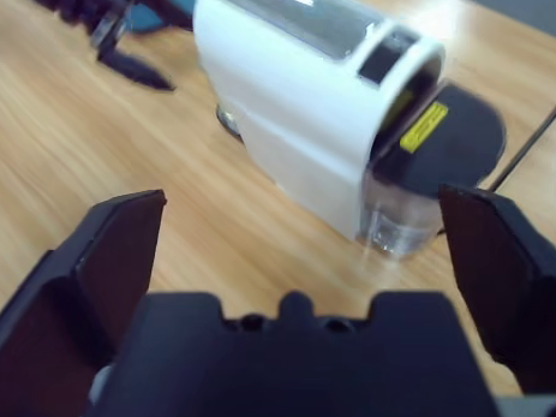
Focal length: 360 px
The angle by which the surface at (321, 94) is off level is 56 degrees.
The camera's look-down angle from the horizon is 65 degrees.
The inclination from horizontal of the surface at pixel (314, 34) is 11 degrees.
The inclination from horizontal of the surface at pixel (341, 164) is 79 degrees.
